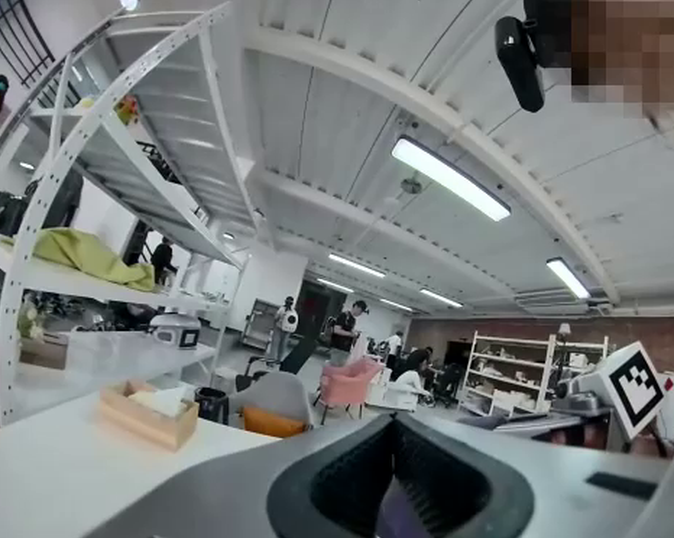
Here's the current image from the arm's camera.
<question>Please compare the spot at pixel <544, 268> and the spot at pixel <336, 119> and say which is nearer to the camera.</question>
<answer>The spot at pixel <336, 119></answer>
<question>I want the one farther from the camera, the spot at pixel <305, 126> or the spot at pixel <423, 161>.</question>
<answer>The spot at pixel <305, 126></answer>
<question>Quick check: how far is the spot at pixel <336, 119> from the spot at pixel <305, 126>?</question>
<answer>0.38 m</answer>
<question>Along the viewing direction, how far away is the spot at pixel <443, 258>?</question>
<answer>3.44 m</answer>
